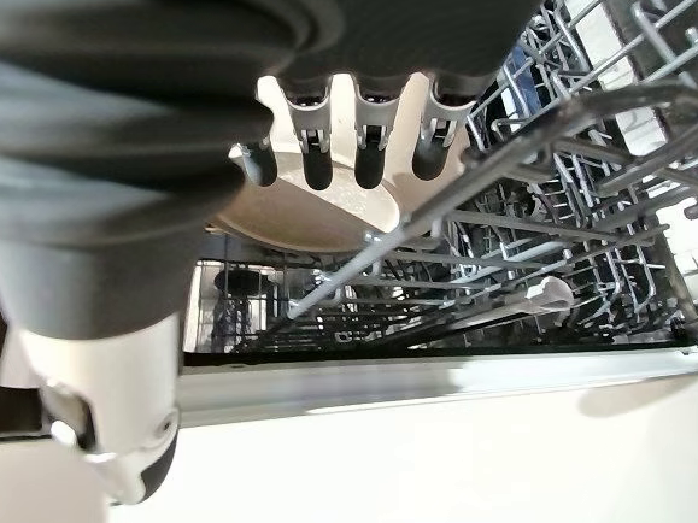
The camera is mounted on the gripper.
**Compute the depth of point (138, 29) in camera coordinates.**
I'd estimate 4.0 cm.

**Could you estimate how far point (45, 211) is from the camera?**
Its depth is about 4.5 cm.

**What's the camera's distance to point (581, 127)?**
Depth: 7.1 cm.

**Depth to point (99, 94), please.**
I'd say 4.2 cm.

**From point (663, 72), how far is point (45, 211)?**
roughly 23.1 cm

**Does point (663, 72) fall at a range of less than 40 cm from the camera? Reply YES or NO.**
YES

